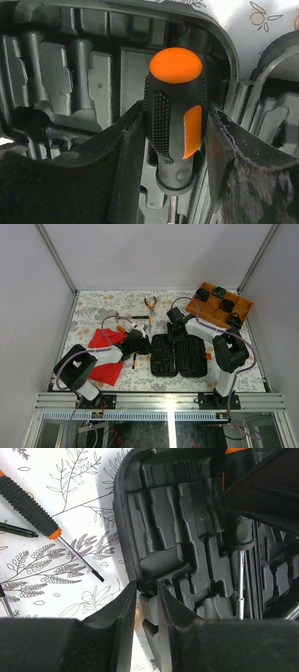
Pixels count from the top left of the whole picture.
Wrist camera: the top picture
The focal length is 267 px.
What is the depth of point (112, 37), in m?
0.15
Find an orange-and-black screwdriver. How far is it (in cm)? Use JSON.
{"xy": [175, 110], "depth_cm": 11.8}
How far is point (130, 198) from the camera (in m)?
0.09
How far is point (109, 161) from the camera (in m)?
0.07
